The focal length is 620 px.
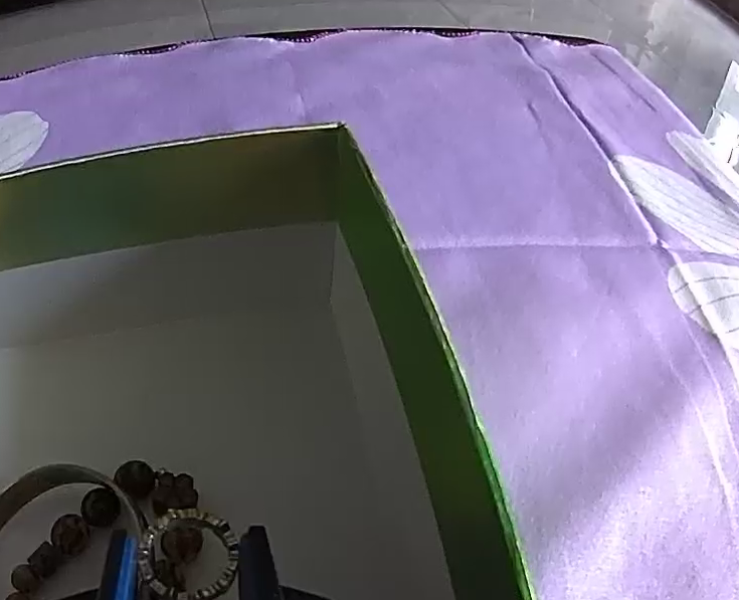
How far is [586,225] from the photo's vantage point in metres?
0.27

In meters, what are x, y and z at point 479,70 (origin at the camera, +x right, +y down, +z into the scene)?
(0.072, -0.138, 0.355)

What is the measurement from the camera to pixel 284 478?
172mm

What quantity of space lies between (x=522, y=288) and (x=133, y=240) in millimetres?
144

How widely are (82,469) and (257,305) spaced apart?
0.08 m

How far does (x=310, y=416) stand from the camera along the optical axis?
18.7 cm

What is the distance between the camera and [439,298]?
228mm

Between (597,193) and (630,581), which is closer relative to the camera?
(630,581)

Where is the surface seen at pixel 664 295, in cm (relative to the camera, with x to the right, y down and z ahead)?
(12.9, -0.6, 24.7)

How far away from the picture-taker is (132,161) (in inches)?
6.00

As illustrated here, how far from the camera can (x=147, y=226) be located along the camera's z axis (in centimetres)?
17.0

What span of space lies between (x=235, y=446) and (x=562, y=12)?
72.23 inches

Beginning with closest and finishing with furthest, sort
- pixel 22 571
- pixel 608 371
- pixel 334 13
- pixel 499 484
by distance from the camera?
1. pixel 499 484
2. pixel 22 571
3. pixel 608 371
4. pixel 334 13

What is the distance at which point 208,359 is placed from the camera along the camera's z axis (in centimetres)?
19.5

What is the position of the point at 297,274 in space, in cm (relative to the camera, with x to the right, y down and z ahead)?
(-2.3, -0.8, 20.2)

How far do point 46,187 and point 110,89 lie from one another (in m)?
0.19

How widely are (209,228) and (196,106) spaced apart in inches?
5.95

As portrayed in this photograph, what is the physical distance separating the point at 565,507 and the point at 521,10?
1711 mm

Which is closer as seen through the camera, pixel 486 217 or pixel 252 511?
pixel 252 511

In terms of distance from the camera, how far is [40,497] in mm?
156

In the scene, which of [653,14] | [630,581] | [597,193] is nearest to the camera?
[630,581]

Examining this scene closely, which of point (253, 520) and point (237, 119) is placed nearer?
point (253, 520)

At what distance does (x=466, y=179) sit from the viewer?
0.914ft
